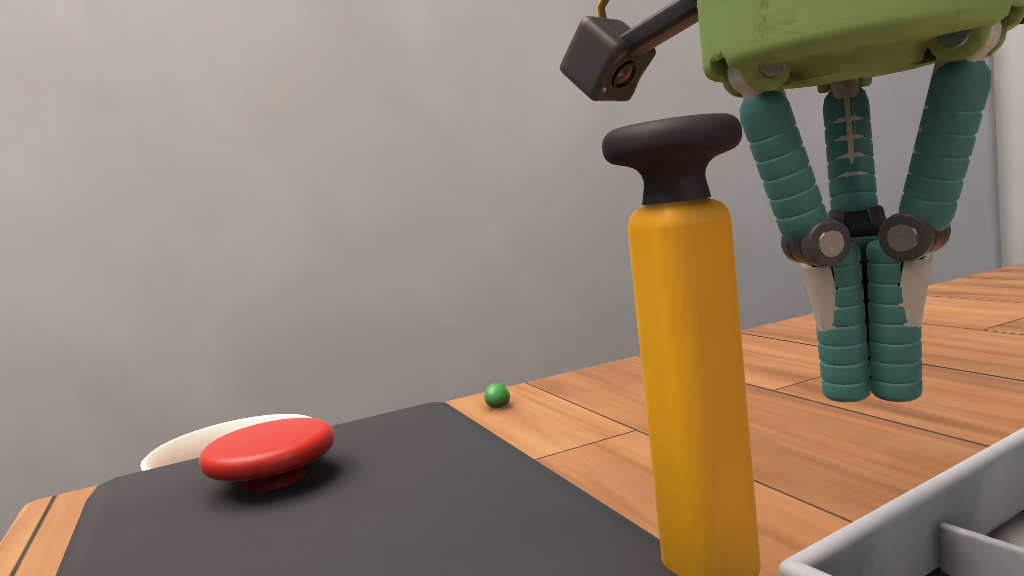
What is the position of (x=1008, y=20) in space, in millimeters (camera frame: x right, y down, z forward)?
(126, -68, 179)

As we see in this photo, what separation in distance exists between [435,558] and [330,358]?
1.11 metres

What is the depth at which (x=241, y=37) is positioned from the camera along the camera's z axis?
114.9 cm

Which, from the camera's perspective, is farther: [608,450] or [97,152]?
[97,152]

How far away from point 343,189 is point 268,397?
378 millimetres

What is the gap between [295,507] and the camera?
0.22 meters

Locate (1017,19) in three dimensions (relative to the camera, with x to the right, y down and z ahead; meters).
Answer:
(0.127, -0.068, 0.178)

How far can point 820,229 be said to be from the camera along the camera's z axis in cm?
20.3

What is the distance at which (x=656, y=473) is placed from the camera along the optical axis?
15.4 centimetres

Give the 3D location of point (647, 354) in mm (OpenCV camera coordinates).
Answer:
(29, 14, 150)

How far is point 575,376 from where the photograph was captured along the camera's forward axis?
680mm

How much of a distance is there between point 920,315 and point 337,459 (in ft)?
0.64

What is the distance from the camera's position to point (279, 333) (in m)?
1.20

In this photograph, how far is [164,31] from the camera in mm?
1103

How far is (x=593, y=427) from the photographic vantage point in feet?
1.73

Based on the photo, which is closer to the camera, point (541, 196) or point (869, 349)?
point (869, 349)

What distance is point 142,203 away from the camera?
1.10 metres

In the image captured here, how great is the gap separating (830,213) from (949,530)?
14.3 centimetres

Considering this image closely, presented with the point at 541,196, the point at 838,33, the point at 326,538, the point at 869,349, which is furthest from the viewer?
the point at 541,196

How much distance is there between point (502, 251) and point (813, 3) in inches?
47.00

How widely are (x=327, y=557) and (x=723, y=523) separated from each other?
3.92 inches

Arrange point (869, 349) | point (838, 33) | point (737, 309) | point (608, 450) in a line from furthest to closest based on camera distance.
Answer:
point (608, 450) → point (869, 349) → point (838, 33) → point (737, 309)

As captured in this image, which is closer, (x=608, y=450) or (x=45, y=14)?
(x=608, y=450)
